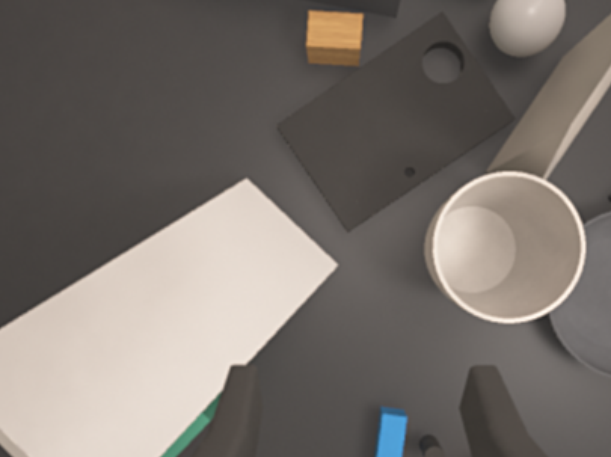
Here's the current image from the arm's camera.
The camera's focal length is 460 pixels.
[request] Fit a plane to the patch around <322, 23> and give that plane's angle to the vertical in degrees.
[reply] roughly 90 degrees
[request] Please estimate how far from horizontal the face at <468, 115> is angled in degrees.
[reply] roughly 0 degrees
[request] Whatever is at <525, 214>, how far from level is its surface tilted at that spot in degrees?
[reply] roughly 80 degrees
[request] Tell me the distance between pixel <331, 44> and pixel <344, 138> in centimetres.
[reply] roughly 7.5cm
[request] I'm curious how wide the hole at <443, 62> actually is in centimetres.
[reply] roughly 3.6cm
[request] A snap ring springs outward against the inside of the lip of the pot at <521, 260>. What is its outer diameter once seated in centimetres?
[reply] roughly 9.9cm
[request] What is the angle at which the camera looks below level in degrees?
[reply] roughly 84 degrees
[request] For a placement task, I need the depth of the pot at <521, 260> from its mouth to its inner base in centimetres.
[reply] roughly 8.8cm
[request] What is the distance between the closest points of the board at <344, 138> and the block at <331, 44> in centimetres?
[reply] roughly 0.6cm
